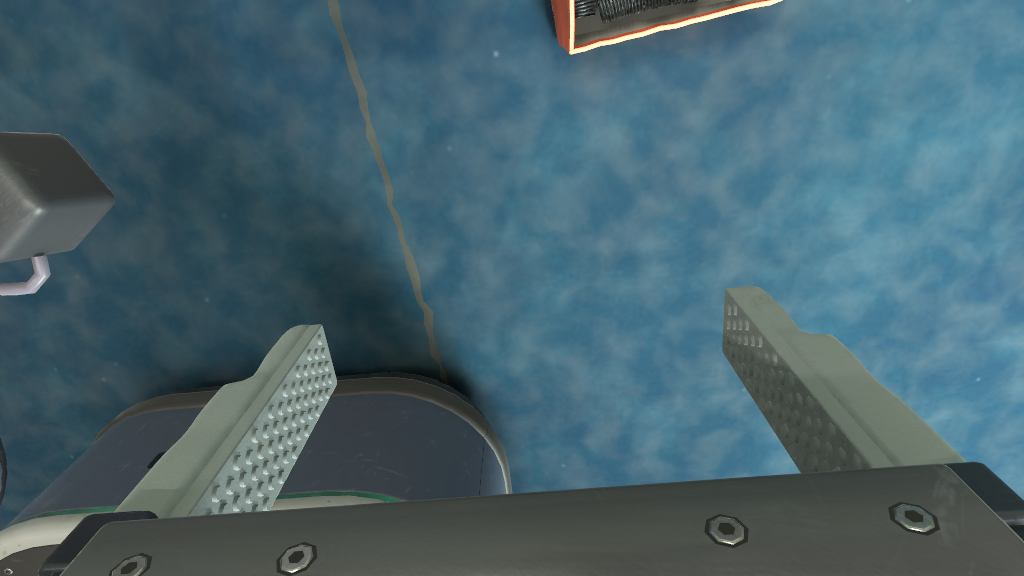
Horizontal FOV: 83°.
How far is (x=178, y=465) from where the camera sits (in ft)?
0.35

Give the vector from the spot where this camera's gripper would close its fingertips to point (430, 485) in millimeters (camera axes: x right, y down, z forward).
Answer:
(-73, 156, 332)

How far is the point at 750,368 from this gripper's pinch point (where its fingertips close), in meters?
0.06

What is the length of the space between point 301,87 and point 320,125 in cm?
3.8

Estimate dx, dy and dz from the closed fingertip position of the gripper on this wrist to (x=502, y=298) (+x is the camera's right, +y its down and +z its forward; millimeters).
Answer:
(-14, -2, 482)

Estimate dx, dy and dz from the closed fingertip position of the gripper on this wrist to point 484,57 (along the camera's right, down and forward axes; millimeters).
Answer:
(-29, -232, 383)

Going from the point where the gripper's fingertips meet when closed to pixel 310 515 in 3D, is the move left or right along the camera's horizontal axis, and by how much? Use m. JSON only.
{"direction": "left", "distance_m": 0.029}

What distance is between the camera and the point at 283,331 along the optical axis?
66.6 centimetres

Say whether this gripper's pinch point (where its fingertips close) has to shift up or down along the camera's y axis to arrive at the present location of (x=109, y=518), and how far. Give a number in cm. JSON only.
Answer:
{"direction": "down", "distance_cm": 2.3}

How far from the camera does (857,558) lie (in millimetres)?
61

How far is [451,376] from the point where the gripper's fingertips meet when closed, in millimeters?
536

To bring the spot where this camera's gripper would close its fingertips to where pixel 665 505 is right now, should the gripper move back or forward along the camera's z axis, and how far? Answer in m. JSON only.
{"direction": "back", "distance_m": 0.093}

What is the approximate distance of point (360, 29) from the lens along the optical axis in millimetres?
538

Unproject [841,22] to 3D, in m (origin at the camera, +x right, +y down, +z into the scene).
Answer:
(0.302, -0.244, 0.529)

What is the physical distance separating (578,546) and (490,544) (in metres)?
0.01

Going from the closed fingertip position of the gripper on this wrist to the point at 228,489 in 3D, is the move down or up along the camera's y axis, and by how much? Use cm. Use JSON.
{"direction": "down", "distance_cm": 2.4}

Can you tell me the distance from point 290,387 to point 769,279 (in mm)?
597

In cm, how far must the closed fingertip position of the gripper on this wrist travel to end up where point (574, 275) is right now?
47.5

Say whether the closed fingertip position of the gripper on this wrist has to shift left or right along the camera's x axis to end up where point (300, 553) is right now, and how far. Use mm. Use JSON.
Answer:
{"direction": "left", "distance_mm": 28}

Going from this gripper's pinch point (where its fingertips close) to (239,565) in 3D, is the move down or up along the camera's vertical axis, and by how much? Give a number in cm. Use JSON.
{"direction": "down", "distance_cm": 1.9}
